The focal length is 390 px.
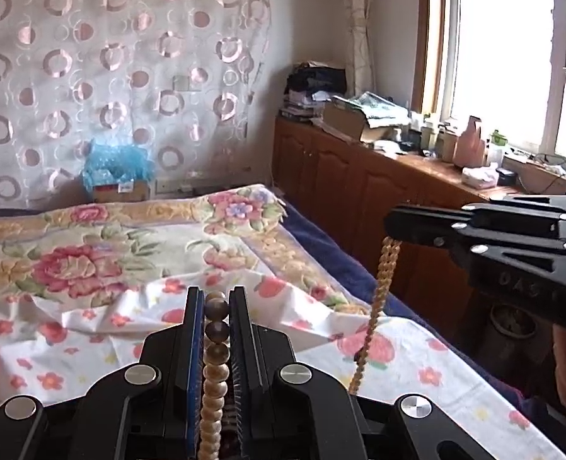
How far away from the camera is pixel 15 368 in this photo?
0.58 meters

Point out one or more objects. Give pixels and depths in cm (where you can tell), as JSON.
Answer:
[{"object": "circle-print curtain", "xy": [67, 57], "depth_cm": 158.4}, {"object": "window", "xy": [552, 26]}, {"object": "tabletop", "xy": [457, 379], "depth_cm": 45.0}, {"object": "floral blanket", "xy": [117, 253], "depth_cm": 113.0}, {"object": "pearl necklace", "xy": [208, 430]}]

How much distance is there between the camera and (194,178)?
86.54 inches

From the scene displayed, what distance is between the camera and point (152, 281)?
1.03 meters

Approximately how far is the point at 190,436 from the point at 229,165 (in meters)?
2.29

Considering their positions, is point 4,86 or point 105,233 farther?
point 4,86

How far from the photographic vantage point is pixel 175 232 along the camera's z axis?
1.29 metres

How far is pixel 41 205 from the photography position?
5.942ft

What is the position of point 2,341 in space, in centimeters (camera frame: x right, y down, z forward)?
(-59.6, 26.1, 66.0)

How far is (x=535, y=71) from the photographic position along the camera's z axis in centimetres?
145.2

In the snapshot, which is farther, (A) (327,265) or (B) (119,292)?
(A) (327,265)

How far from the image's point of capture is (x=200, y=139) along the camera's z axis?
2.14 m

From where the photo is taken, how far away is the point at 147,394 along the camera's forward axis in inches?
2.88

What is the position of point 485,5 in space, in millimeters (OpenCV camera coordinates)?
(1121, -1118, 1590)

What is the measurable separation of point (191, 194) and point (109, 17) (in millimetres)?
1110

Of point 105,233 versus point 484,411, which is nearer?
point 484,411

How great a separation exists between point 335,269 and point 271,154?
4.572 feet

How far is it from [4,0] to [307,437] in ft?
6.95
